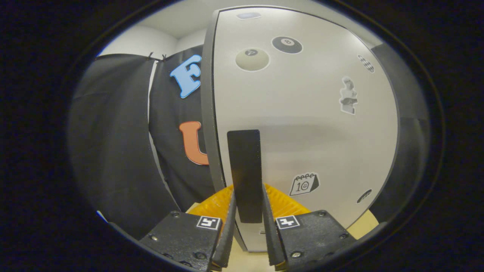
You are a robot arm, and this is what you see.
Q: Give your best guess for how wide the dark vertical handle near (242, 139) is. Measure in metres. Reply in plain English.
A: The dark vertical handle near (242, 139) is roughly 0.028 metres across.
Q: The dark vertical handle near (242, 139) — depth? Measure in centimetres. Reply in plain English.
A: The distance between the lens and the dark vertical handle near (242, 139) is 10.8 centimetres.
